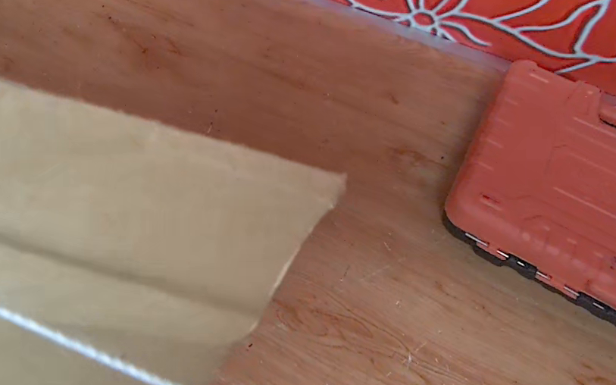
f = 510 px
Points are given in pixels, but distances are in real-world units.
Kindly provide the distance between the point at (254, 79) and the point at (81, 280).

49.9 cm.

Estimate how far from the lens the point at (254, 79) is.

57.6 cm.

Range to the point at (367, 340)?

45.6 cm.

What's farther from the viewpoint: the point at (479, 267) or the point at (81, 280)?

The point at (479, 267).

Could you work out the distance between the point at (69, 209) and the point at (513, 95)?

51.0 cm.

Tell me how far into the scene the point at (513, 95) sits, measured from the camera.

52.5 cm.

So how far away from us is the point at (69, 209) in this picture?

8.6 cm.

